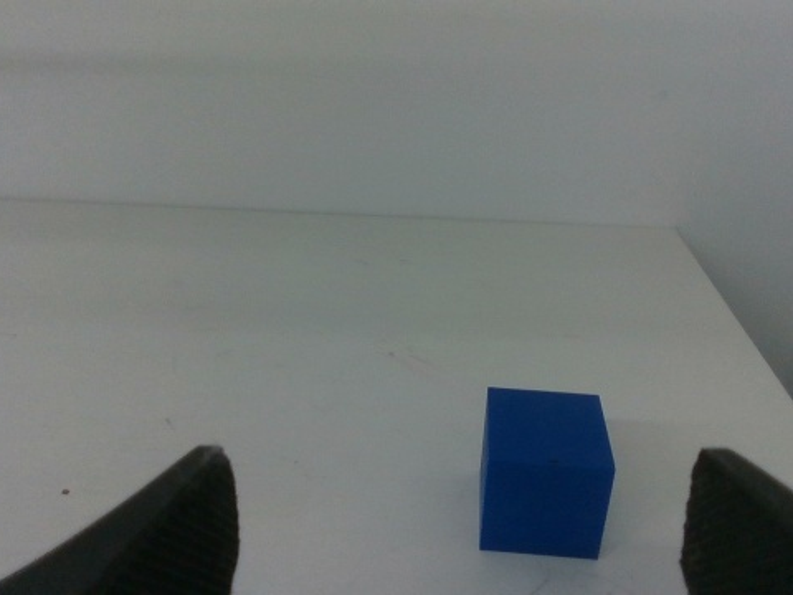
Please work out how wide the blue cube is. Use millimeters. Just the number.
51
